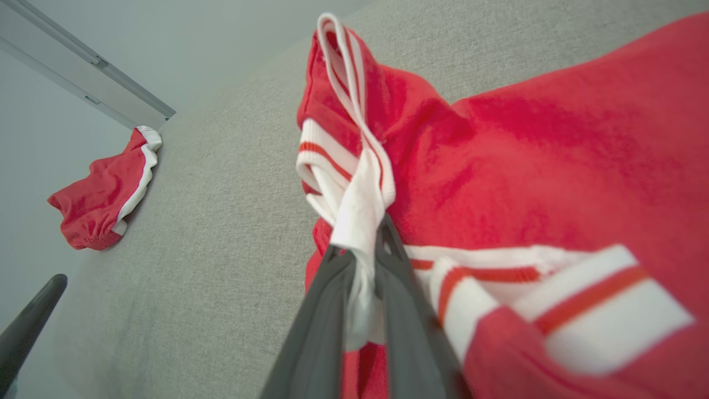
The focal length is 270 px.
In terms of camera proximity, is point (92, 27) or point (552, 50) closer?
point (552, 50)

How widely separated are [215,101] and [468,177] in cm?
42.6

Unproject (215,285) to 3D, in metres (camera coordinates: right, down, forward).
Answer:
(-0.109, 0.069, 0.214)

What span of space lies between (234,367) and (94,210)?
0.345 meters

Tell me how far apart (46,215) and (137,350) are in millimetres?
771

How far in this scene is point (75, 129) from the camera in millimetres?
745

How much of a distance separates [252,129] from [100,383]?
0.301 m

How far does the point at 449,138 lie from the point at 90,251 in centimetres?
53.2

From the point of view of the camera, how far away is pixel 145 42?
750 mm

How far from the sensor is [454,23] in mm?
219

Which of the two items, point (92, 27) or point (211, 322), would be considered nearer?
point (211, 322)

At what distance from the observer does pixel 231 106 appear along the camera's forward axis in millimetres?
371

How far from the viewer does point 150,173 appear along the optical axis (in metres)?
0.384

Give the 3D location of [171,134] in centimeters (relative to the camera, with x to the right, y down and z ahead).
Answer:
(-30.8, -10.8, 45.7)

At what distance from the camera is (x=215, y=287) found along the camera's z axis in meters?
0.214

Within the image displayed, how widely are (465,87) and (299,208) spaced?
0.140 metres

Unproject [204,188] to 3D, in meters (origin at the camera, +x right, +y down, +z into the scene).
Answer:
(-0.160, -0.011, 0.292)

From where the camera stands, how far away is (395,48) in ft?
0.791

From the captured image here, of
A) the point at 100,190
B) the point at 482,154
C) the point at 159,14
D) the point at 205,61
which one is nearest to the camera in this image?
the point at 482,154

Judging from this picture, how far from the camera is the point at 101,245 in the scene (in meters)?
0.356

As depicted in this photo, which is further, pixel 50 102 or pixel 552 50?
pixel 50 102

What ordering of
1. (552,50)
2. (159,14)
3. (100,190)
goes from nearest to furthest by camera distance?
(552,50), (100,190), (159,14)

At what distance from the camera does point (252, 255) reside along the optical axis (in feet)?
0.675
